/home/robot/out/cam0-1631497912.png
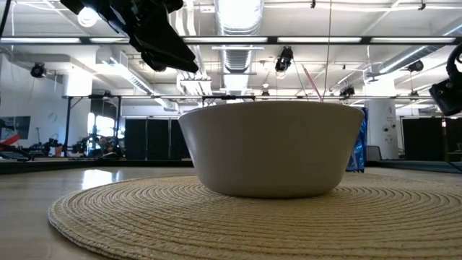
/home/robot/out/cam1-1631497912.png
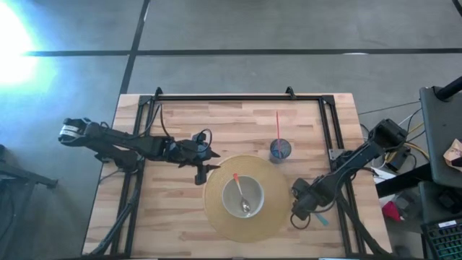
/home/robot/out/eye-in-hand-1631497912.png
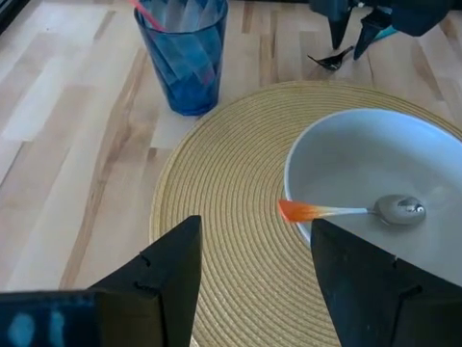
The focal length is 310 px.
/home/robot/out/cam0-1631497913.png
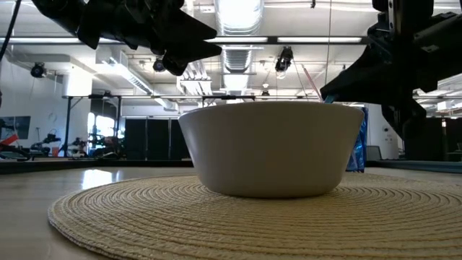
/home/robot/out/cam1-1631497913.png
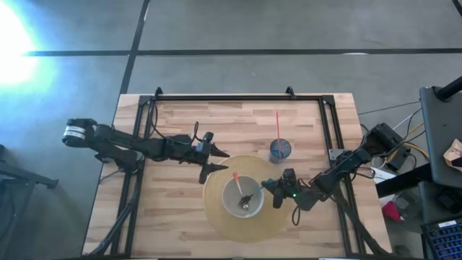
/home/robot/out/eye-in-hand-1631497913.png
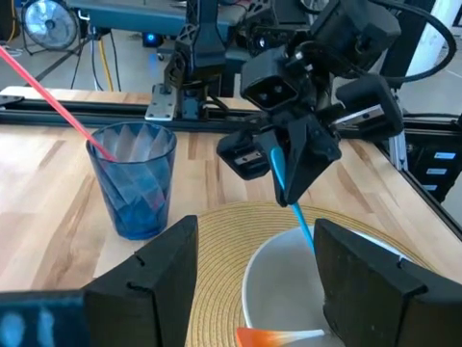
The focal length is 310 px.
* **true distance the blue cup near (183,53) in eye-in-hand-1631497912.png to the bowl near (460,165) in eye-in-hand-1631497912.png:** 26.7 cm
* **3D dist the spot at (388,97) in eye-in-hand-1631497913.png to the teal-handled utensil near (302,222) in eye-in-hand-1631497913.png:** 13.5 cm
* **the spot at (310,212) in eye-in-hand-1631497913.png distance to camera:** 42.3 cm
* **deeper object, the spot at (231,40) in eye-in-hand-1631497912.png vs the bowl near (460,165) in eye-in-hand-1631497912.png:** the spot at (231,40) in eye-in-hand-1631497912.png
